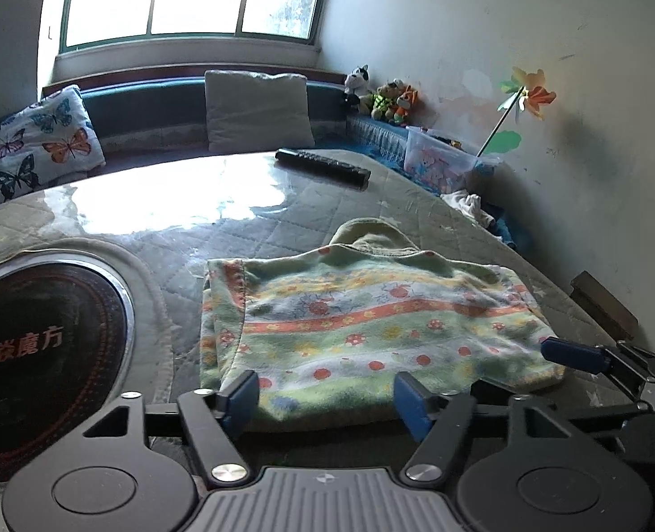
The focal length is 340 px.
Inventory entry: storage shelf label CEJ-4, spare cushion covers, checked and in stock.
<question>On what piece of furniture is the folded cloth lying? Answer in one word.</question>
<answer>Table</answer>
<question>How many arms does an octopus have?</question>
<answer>Eight arms</answer>
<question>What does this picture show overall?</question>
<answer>A robot gripper faces a folded, patterned cloth on a covered table that also holds a black remote, with a sofa, cushions and stuffed toys behind.</answer>
<question>How far away does the plastic box located at (441, 160) sit from the point where this was shot?</question>
<answer>146.2cm</answer>
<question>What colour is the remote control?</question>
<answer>The remote control is black.</answer>
<question>depth of the black remote located at (322, 165)</question>
<answer>55.2cm</answer>
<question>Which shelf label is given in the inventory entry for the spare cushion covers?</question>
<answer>The shelf label is CEJ-4.</answer>
